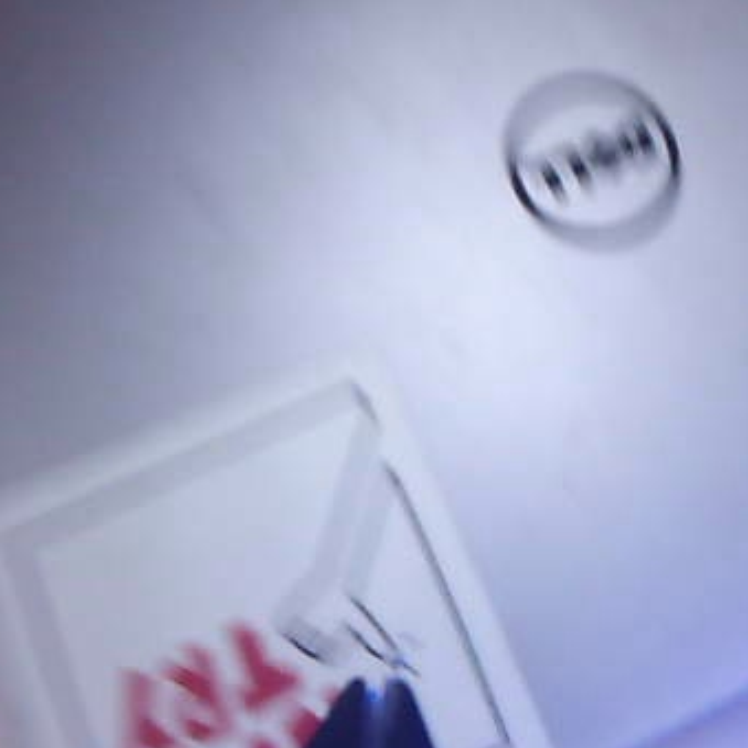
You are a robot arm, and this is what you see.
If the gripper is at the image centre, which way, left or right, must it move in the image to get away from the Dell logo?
Left
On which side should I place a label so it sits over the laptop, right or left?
Right
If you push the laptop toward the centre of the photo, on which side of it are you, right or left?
Right
